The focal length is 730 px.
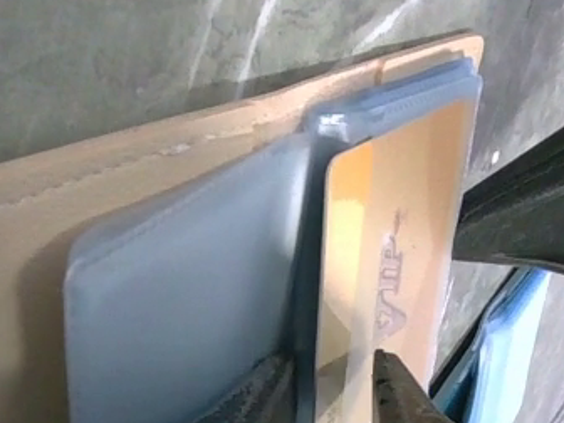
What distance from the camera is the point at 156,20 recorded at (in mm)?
97

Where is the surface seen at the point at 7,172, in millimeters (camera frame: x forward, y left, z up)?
(83, 30, 4)

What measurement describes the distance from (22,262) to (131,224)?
0.049 ft

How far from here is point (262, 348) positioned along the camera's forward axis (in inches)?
5.11

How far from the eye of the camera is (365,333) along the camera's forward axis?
15.5 cm

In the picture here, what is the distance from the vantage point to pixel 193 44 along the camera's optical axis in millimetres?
104

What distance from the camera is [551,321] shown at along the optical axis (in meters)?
0.468

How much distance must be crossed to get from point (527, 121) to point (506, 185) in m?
0.095

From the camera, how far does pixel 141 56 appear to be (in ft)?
0.316

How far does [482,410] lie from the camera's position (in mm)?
292

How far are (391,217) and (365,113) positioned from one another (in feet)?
0.083

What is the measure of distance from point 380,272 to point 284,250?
0.107 feet

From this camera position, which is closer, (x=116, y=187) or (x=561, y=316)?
(x=116, y=187)

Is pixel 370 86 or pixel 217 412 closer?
pixel 217 412

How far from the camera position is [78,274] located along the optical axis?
8.9 cm

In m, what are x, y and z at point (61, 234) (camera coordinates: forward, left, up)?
(0.090, 0.026, -0.003)

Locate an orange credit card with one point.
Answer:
(395, 242)

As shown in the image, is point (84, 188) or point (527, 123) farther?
point (527, 123)
